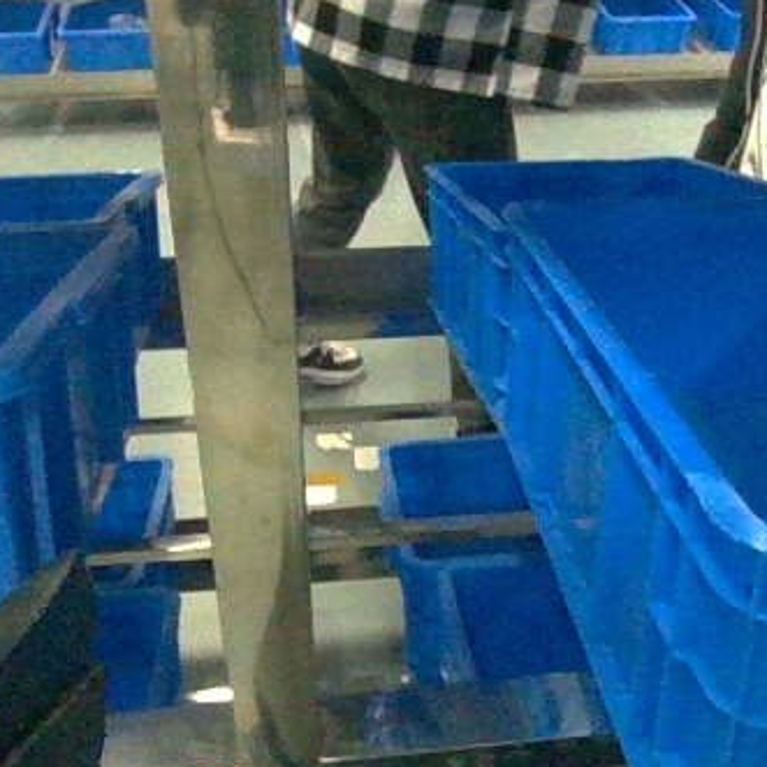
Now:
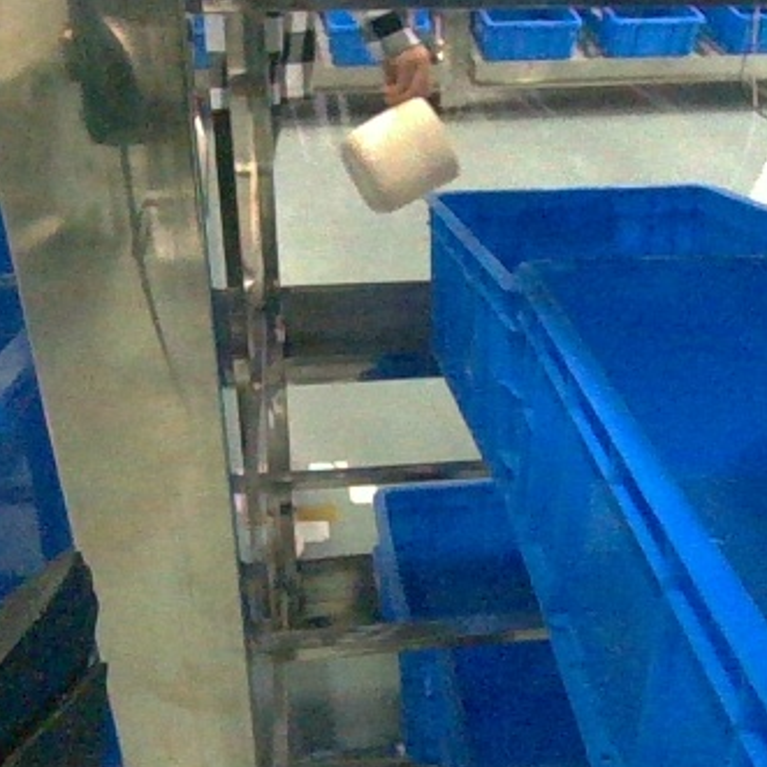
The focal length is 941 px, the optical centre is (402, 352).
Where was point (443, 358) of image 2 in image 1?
[441, 309]
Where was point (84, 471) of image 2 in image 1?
[195, 264]
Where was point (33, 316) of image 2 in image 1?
[168, 149]
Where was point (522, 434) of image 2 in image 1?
[511, 357]
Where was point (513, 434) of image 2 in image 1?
[503, 361]
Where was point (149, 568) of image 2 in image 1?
[235, 342]
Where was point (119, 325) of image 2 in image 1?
[224, 157]
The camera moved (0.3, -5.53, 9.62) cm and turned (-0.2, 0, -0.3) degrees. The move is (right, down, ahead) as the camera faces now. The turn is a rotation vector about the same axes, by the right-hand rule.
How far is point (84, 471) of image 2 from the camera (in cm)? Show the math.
In image 1: (195, 264)
Lens distortion: small
With the camera's turn undone = (195, 264) rotated by (0.2, 0, 0.3) degrees = (195, 260)
Disparity in y = 260 − 471 = -211 px
Pixels from centre = 260 − 352 = -92 px
Depth = (focal length × move down − pixels from centre × move ahead) ÷ disparity = (941 × (-5.53) − (-92) × 9.62) ÷ (-211) = (-5203.73 − (-885.04)) ÷ (-211) = -4318.69 ÷ (-211) = 20.5 cm
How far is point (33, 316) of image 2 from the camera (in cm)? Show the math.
In image 1: (168, 149)
Lens distortion: small
With the camera's turn undone = (168, 149) rotated by (0.2, 0, 0.3) degrees = (169, 144)
Disparity in y = 144 − 316 = -172 px
Pixels from centre = 144 − 352 = -208 px
Depth = (focal length × move down − pixels from centre × move ahead) ÷ disparity = (941 × (-5.53) − (-208) × 9.62) ÷ (-172) = (-5203.73 − (-2000.96)) ÷ (-172) = -3202.77 ÷ (-172) = 18.6 cm
